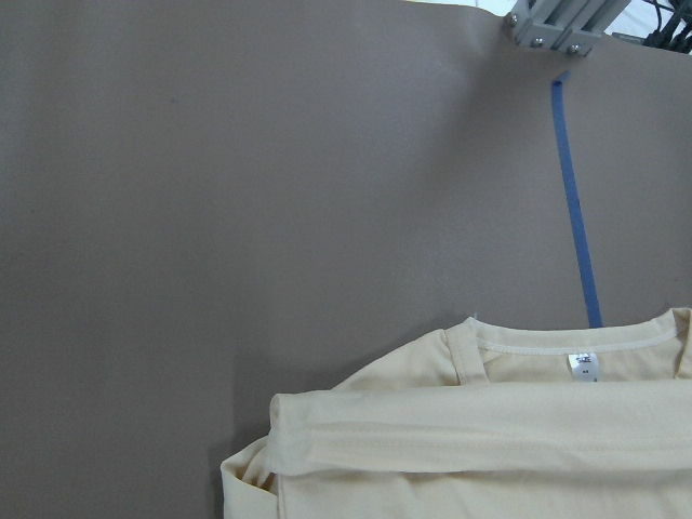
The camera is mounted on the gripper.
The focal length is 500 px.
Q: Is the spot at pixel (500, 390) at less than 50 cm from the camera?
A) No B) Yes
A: B) Yes
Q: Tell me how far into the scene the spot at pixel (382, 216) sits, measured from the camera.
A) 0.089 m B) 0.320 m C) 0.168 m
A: B) 0.320 m
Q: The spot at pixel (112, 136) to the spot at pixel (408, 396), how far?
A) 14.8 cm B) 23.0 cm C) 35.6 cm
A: B) 23.0 cm
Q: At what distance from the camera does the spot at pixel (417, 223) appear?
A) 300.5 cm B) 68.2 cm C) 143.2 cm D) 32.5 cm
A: D) 32.5 cm
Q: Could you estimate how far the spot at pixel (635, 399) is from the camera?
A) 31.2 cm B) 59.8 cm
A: A) 31.2 cm
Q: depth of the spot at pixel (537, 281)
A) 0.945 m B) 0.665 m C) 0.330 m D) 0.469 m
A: C) 0.330 m
